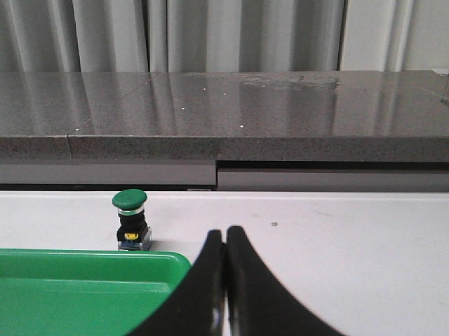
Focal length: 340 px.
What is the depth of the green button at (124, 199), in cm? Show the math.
Physical size ~ 3.7 cm
Opposite edges: (112, 199), (146, 199)
Size in pixels = 146 - 112 = 34 px
Depth = focal length * physical size / size in pixels = 340 * 3.7 / 34 = 37.0 cm
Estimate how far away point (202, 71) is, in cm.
100.2
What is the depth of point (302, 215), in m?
0.492
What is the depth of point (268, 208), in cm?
50.9
